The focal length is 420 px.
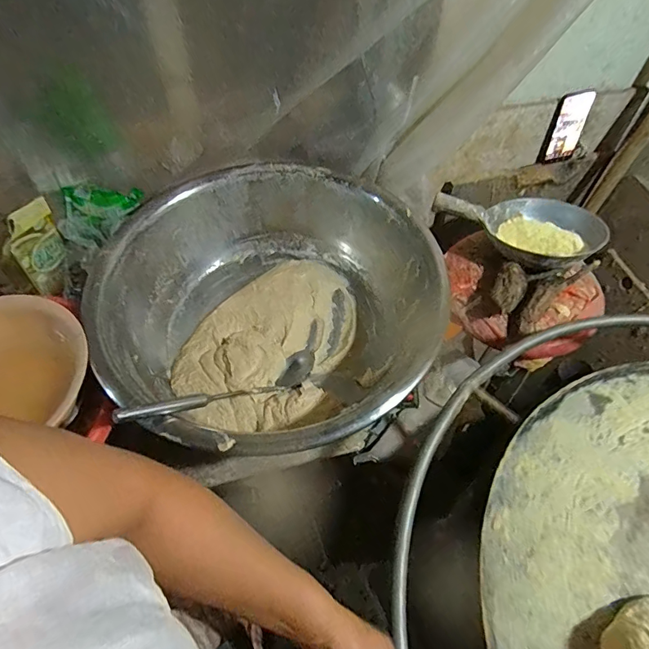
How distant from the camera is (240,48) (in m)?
0.716

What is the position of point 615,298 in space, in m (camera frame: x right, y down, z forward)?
(0.761, -0.069, 1.109)

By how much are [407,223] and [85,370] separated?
607 mm

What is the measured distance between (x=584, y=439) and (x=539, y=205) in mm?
573

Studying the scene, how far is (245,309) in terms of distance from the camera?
2.860 feet

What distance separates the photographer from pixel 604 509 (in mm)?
487

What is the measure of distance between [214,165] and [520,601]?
2.880ft

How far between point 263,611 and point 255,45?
0.802m

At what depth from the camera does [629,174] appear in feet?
3.455

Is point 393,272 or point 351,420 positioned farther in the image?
point 393,272

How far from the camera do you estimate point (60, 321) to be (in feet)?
2.156

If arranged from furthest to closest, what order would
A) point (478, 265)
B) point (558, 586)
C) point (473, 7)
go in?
point (478, 265) → point (473, 7) → point (558, 586)

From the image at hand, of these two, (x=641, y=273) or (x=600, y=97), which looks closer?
(x=600, y=97)

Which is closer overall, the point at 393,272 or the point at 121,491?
the point at 121,491

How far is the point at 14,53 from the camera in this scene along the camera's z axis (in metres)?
0.686

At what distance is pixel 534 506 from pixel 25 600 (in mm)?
494

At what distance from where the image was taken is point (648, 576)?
45.0cm

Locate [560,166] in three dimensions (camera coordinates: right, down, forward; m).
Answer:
(0.579, -0.388, 1.040)

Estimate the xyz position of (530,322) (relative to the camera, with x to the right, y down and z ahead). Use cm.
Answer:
(38.0, -0.4, 78.2)

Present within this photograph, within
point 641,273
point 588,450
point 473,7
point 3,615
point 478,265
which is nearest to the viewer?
point 3,615

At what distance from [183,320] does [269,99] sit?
466 mm

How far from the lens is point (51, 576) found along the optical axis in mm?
194

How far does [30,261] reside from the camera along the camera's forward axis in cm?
78.8
